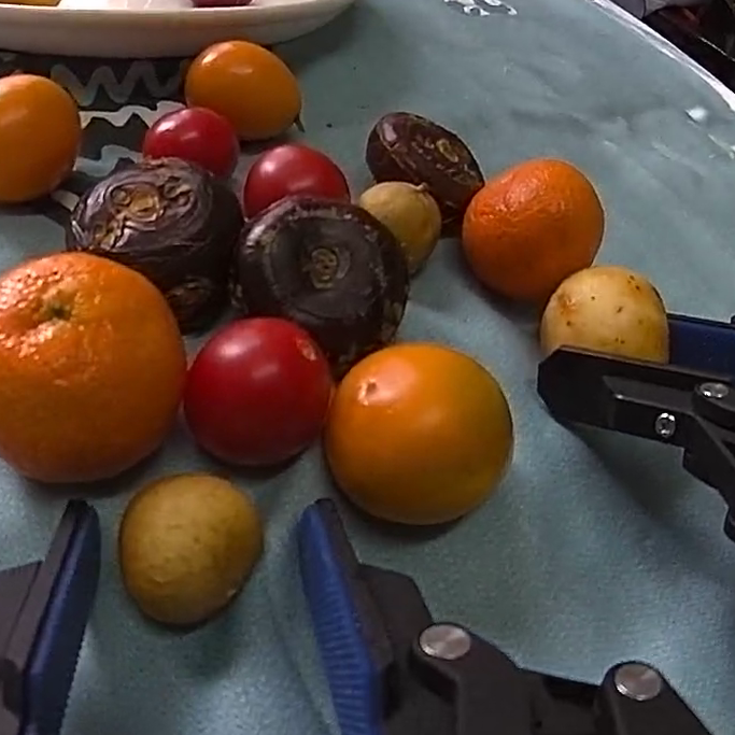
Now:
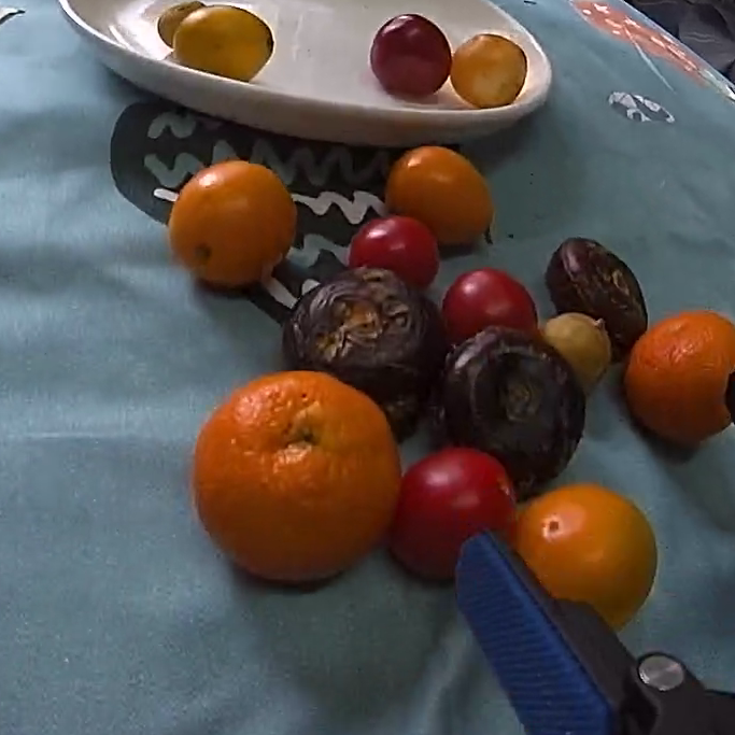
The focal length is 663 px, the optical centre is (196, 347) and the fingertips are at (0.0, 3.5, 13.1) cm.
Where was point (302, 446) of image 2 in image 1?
[53, 322]
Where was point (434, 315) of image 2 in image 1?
[227, 196]
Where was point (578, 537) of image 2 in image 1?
[405, 398]
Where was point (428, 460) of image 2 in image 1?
[221, 334]
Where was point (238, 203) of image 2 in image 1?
[17, 115]
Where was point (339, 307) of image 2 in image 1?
[118, 196]
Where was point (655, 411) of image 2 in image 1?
[498, 267]
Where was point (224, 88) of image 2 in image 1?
[15, 17]
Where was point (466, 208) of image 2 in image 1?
[270, 97]
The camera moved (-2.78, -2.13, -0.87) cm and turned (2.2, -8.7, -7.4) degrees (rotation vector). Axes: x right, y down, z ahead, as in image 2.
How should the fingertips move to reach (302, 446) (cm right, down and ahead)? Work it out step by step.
In image 1: (53, 322)
Lens distortion: small
Without the rotation = (53, 322) rotated by (-2.2, 8.7, 7.4) degrees = (158, 336)
Shift in x = 158 - 302 = -144 px
Pixels from centre = 158 - 196 = -38 px
Depth = (focal length * move right - pixels from centre * move ahead) / shift = (663 * (-2.78) - (-38) * (-0.87)) / (-144) = (-1843.14 - 33.06) / (-144) = -1876.2 / (-144) = 13.0 cm
Right of the camera = (x - centre x) * depth / focal length = (302 - 196) * 13.0 / 663 = 2.1 cm
Down from the camera = (y - centre y) * depth / focal length = (446 - 347) * 13.0 / 663 = 1.9 cm
Offset = (right, down, depth) - fingertips = (2.1, 1.9, 13.0) - (0.0, 3.5, 13.1) = (2.1, -1.6, -0.1) cm
If I closed now, would that point be between the fingertips? maybe
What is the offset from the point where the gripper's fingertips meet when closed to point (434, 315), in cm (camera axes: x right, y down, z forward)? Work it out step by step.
In image 1: (227, 196)
Lens distortion: too large to triangulate
Depth ~ 16.8 cm
Right of the camera ~ 6.3 cm
Down from the camera ~ -0.8 cm
Offset = (right, down, depth) - fingertips = (6.3, -0.8, 16.8) - (0.0, 3.5, 13.1) = (6.3, -4.3, 3.7) cm
If I closed now, would that point be between the fingertips? no
